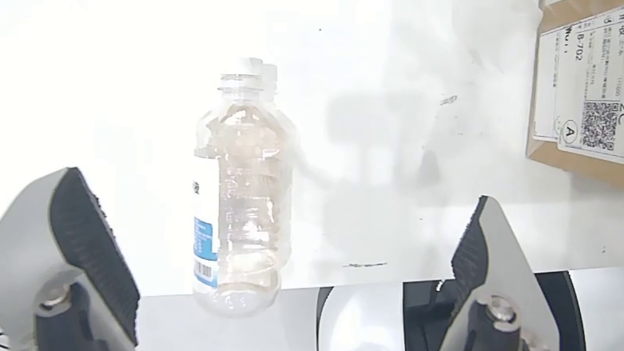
Q: The bottle seen at <240, 164>: how long? Use centimeters. No need to be exact. Digits only.
A: 19
